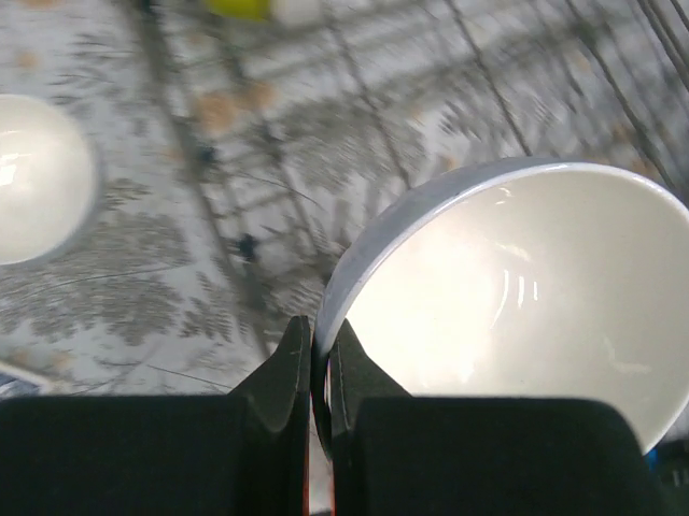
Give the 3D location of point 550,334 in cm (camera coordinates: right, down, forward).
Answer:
(7.7, 2.9, 17.4)

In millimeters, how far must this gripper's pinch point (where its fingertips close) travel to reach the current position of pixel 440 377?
59

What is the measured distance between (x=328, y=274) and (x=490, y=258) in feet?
0.742

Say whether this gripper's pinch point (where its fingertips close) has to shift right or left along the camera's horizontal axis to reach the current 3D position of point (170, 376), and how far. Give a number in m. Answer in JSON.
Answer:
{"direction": "left", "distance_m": 0.129}

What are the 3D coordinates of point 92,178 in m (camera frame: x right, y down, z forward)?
(-0.173, -0.054, 0.312)

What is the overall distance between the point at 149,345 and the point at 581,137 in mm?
433

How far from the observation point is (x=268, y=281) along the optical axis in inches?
14.87

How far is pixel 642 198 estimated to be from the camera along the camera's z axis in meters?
0.127

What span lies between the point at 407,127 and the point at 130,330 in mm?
291

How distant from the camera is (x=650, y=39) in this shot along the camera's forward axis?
0.482 m

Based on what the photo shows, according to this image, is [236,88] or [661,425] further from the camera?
[236,88]

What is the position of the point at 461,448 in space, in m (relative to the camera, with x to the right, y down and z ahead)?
(0.008, 0.013, 0.032)

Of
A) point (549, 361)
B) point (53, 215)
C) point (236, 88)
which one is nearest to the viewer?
point (549, 361)

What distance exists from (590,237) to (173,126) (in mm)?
341

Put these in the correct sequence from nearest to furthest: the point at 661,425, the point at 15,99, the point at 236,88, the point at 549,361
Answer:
the point at 661,425 < the point at 549,361 < the point at 15,99 < the point at 236,88

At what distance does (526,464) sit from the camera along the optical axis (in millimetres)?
31

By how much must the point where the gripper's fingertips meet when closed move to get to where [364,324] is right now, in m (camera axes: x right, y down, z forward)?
(0.013, 0.003, 0.015)

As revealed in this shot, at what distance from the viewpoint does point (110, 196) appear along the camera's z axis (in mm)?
369

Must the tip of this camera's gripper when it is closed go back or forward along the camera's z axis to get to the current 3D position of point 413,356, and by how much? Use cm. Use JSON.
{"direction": "forward", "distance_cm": 2.7}

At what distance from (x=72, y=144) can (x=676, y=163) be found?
0.538 meters

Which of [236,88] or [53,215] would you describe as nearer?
[53,215]

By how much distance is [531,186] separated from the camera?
148mm

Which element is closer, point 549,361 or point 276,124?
point 549,361

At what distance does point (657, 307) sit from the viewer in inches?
5.84

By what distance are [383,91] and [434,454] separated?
42.5 cm

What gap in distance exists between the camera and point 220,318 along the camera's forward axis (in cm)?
36.7

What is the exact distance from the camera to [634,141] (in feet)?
1.500
